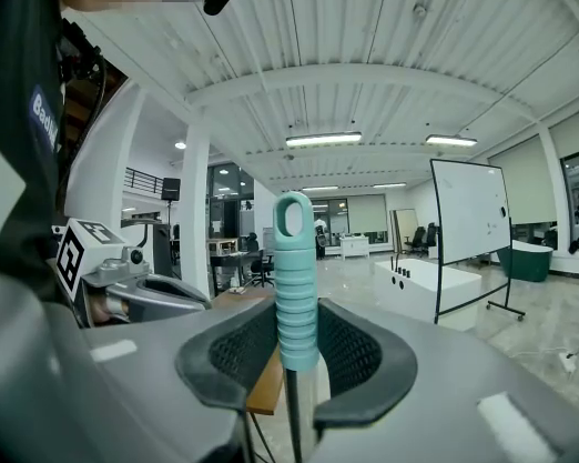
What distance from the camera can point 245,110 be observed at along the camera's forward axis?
79.25 inches

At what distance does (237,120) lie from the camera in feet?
7.300

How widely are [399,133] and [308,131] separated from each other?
1.788 meters

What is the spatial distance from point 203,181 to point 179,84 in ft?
3.963

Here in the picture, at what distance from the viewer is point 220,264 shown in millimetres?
2395

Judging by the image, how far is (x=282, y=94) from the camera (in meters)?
1.730

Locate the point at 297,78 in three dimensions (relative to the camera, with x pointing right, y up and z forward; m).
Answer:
(0.066, 1.561, 1.312)

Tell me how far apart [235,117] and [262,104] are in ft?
1.616

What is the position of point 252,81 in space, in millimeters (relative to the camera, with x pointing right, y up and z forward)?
(-425, 1587, 1375)

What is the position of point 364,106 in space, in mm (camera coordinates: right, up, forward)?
(1065, 1784, 1875)

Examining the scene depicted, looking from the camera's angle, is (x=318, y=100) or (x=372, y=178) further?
(x=372, y=178)

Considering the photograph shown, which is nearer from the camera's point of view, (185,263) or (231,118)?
(185,263)

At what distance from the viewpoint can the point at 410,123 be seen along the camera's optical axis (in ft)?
7.018

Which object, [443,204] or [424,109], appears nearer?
[443,204]

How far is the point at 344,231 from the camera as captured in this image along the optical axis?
591.2cm

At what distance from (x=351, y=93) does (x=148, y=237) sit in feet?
9.935

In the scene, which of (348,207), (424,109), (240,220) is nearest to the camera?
(424,109)

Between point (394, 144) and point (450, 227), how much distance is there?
9.077 ft

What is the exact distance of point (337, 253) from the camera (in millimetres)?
6040

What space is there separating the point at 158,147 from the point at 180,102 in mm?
6777

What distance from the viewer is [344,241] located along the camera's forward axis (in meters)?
5.785

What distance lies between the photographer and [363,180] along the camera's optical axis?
15.938ft

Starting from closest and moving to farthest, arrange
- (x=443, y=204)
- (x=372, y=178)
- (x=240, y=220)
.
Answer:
(x=443, y=204) < (x=372, y=178) < (x=240, y=220)
